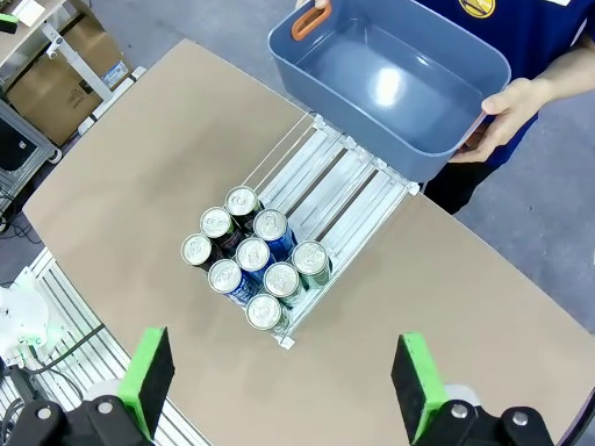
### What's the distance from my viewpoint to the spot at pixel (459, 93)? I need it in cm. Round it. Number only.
54

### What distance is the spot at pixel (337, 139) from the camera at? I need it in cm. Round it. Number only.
81

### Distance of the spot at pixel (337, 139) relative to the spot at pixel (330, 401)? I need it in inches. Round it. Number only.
19

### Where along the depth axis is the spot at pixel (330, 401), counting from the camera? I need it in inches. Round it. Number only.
26

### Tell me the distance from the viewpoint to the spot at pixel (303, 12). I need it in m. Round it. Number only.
0.53

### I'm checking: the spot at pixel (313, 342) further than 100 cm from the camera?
no

